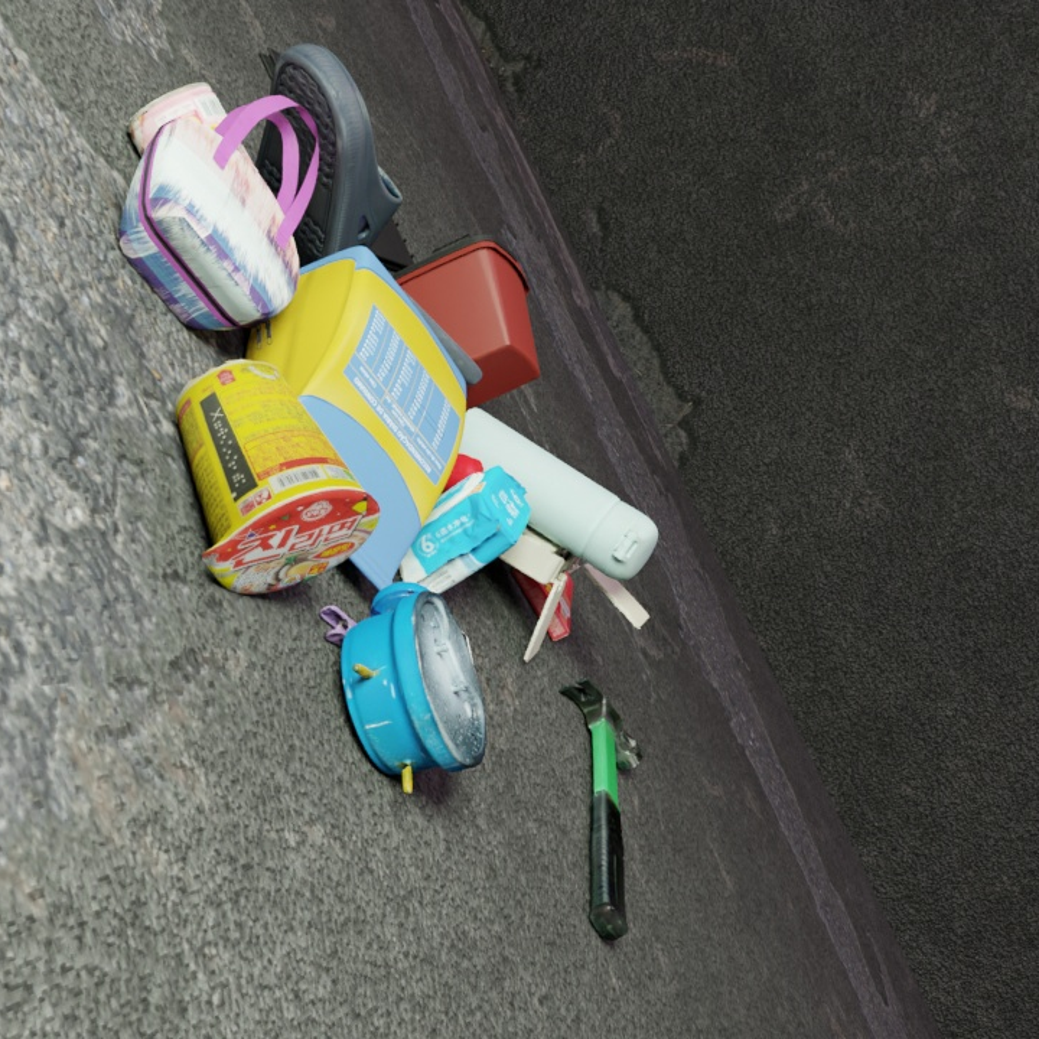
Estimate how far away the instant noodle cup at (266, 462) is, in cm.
77.1
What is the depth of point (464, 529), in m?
1.04
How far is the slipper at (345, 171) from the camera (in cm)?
101.6
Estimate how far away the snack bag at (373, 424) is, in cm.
94.1
